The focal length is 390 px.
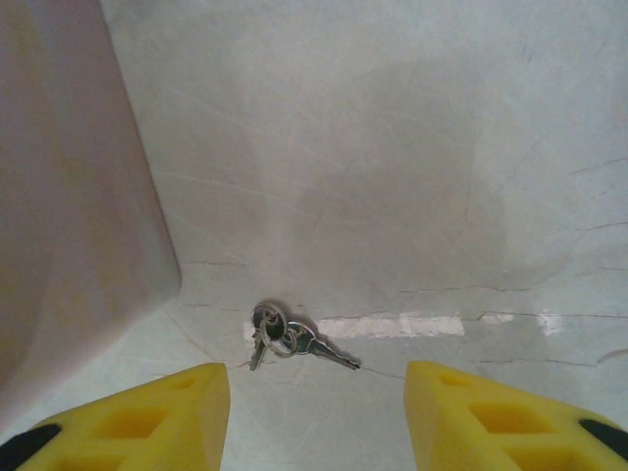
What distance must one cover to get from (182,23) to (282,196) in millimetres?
58

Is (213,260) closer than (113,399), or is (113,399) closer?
(113,399)

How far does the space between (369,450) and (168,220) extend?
112mm

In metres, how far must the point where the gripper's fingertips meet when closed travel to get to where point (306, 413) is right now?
0.061

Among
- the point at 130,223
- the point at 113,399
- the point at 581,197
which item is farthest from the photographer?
the point at 130,223

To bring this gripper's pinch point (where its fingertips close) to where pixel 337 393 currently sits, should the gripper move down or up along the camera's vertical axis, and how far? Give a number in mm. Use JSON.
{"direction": "down", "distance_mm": 21}

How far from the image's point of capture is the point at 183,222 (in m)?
0.132

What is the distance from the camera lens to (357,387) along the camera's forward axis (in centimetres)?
13.5

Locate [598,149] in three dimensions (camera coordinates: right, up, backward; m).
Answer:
(0.071, 0.022, -0.094)

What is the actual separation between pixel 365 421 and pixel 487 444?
3.49 inches

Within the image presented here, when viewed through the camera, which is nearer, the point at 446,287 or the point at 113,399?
the point at 113,399

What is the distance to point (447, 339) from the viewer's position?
12.1 cm

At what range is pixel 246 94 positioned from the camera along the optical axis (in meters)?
0.113

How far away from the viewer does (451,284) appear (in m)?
0.115

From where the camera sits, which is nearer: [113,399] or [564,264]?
[113,399]

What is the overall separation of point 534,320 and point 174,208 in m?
0.119

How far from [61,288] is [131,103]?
0.210 ft

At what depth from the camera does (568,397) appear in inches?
4.58

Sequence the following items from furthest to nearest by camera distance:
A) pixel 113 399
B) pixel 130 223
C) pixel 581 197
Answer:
pixel 130 223 > pixel 581 197 > pixel 113 399

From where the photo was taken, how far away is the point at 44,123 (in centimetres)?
9.3

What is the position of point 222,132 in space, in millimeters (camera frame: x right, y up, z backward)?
(-27, 32, -119)

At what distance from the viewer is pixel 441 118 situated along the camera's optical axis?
0.333ft

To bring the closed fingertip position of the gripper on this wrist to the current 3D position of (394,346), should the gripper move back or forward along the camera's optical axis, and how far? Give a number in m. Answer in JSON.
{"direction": "forward", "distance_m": 0.034}

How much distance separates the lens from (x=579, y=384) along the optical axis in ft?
0.375

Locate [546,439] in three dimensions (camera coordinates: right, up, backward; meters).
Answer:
(0.036, -0.031, -0.059)

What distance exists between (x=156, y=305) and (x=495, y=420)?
0.105 m

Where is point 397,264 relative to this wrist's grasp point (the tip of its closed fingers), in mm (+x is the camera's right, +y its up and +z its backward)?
(25, 27, -24)
